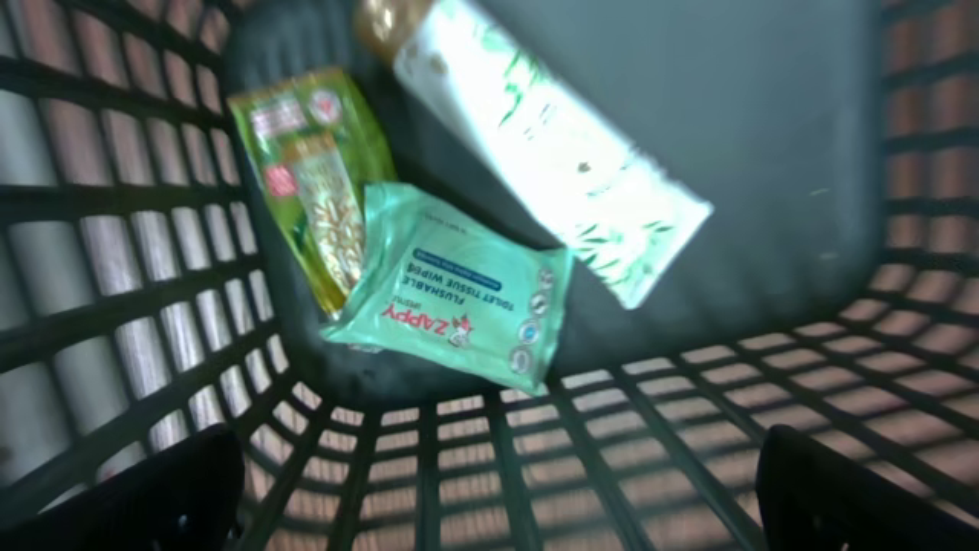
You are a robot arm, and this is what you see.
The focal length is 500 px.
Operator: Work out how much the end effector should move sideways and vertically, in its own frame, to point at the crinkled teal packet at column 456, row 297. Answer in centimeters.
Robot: 1.7 cm left, 4.6 cm down
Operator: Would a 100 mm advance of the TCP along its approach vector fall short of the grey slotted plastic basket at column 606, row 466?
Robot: no
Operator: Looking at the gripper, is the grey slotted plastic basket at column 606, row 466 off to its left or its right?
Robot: right
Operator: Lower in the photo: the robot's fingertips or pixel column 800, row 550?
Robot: pixel column 800, row 550
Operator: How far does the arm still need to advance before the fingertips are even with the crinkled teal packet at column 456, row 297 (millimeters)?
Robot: roughly 147 mm
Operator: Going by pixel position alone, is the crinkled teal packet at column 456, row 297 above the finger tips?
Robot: yes
